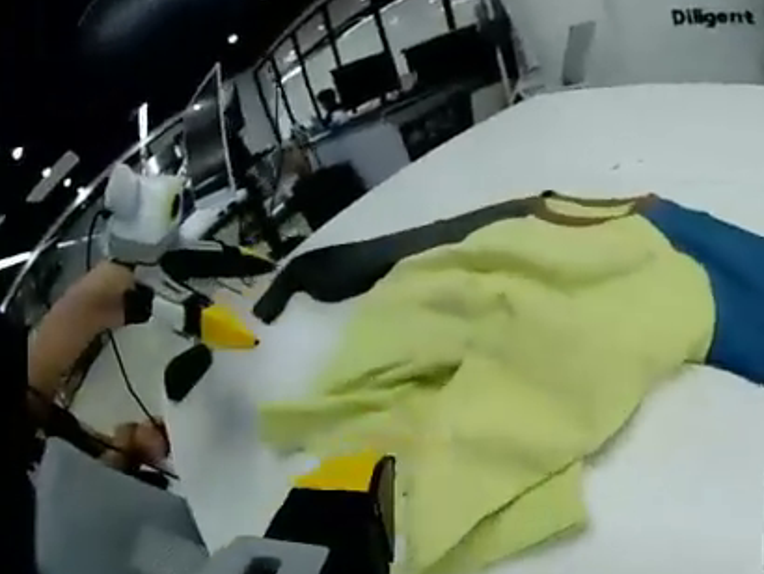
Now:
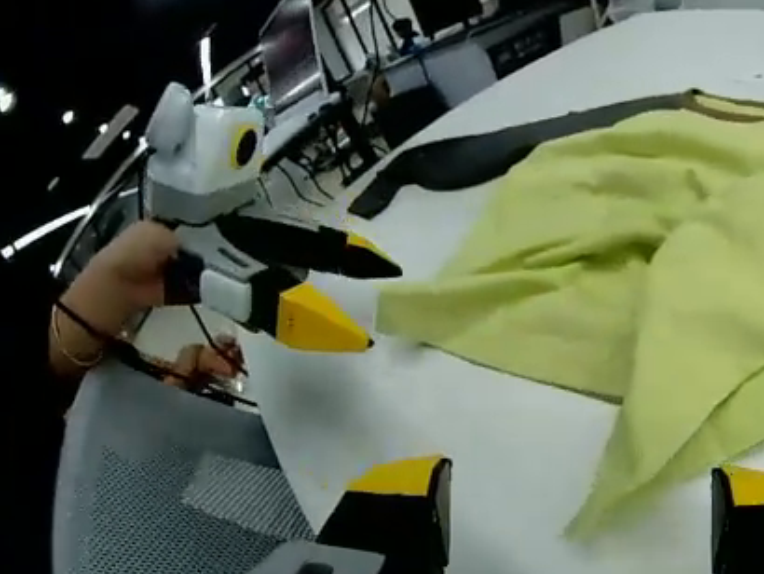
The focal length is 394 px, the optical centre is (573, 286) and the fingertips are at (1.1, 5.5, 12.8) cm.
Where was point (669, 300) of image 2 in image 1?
[453, 425]
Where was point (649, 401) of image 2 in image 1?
[423, 514]
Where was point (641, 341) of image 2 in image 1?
[423, 463]
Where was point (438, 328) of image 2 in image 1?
[302, 438]
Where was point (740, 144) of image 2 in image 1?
[561, 257]
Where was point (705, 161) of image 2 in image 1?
[528, 276]
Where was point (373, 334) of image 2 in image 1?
[256, 441]
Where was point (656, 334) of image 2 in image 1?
[436, 456]
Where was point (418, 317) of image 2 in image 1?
[287, 429]
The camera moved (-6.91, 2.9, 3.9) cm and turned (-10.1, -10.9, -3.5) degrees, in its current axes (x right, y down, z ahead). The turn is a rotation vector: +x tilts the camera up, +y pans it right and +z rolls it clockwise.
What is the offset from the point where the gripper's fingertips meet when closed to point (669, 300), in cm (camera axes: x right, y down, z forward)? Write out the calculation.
Same point in image 1: (453, 425)
Lens distortion: too large to triangulate
Depth by eye ≈ 15.6 cm
Right of the camera = (x − centre x) × depth ÷ focal length = (669 − 573) × 15.6 ÷ 394 = 3.8 cm
Down from the camera = (y − centre y) × depth ÷ focal length = (300 − 286) × 15.6 ÷ 394 = 0.6 cm
From the fingertips = (right, down, depth) − fingertips = (3.8, 0.6, 15.6) − (1.1, 5.5, 12.8) = (2.7, -4.9, 2.8) cm
Is that point where the fingertips would close? no
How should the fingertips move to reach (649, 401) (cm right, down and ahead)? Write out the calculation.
Same point in image 1: (423, 514)
Lens distortion: too large to triangulate
Depth by eye ≈ 13.3 cm
Right of the camera ≈ 2.7 cm
Down from the camera ≈ 4.1 cm
From the fingertips = (right, down, depth) − fingertips = (2.7, 4.1, 13.3) − (1.1, 5.5, 12.8) = (1.6, -1.4, 0.5) cm
Is that point where the fingertips would close? maybe
